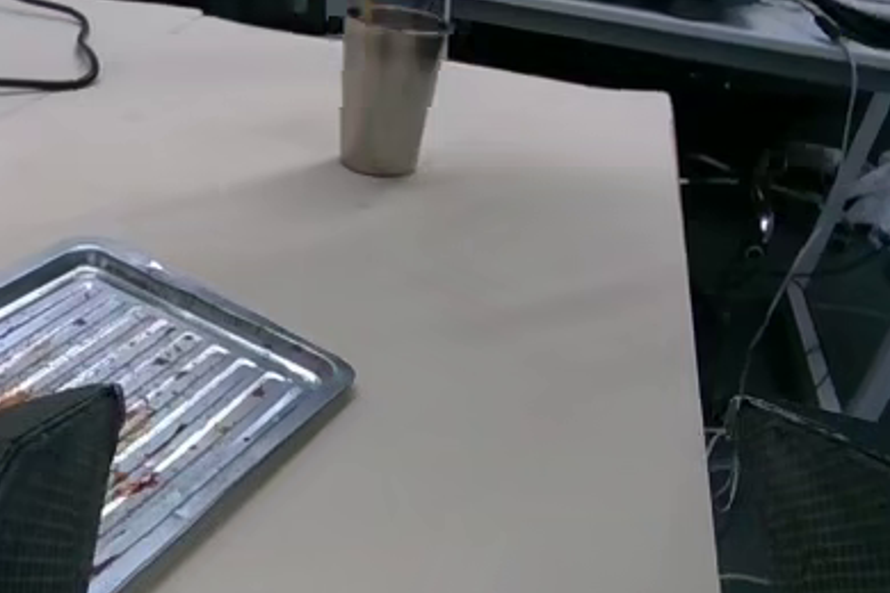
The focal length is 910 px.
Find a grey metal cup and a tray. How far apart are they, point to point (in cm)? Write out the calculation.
Grey metal cup: at (393, 42), depth ≈ 49.6 cm
Tray: at (220, 384), depth ≈ 32.6 cm
Gap in the image plane ≈ 19.9 cm
Depth gap = 49.6 - 32.6 = 17.0 cm
Distance = √(gap in the image plane² + depth gap²) = √(19.9² + 17.0²) = 26.2 cm
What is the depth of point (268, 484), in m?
0.291
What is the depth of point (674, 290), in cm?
44.1
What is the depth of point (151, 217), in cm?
44.3
